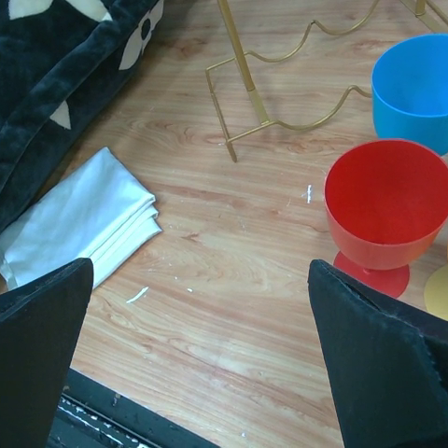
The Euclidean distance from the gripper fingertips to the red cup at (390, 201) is 22.1 centimetres.
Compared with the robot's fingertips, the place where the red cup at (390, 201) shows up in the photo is higher.
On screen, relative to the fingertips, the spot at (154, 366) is lower.
